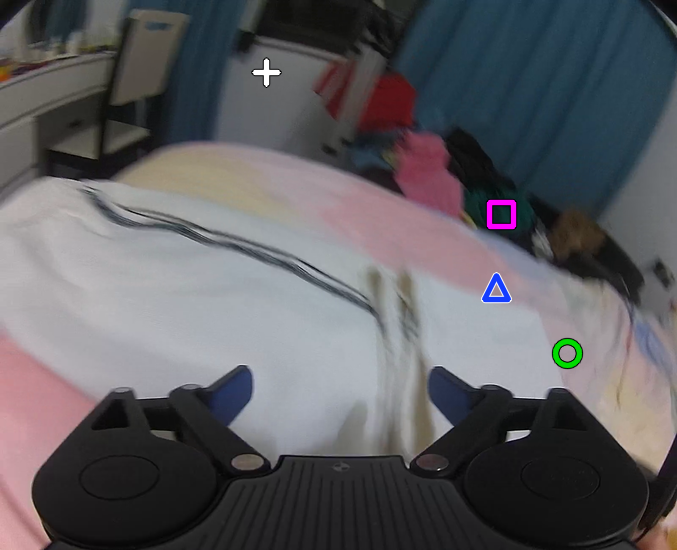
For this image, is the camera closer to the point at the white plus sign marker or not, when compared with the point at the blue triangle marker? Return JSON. {"answer": false}
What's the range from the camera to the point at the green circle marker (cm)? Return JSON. {"answer_cm": 43.8}
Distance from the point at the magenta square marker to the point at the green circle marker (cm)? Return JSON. {"answer_cm": 84.6}
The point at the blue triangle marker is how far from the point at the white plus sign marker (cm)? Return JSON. {"answer_cm": 162.3}
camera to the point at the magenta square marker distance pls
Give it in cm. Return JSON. {"answer_cm": 112.3}
